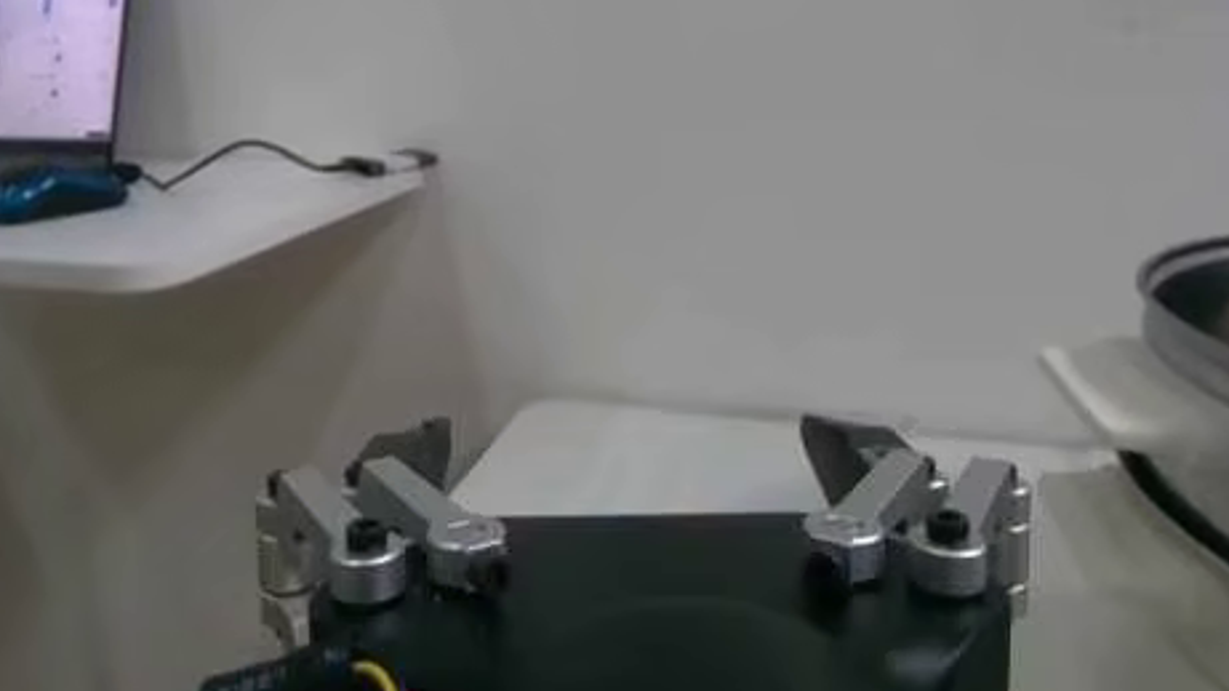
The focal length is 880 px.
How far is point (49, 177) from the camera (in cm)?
59.5
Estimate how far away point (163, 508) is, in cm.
96.3
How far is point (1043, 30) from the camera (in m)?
0.625
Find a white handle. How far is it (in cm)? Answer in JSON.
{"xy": [1137, 401], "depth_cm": 31.2}
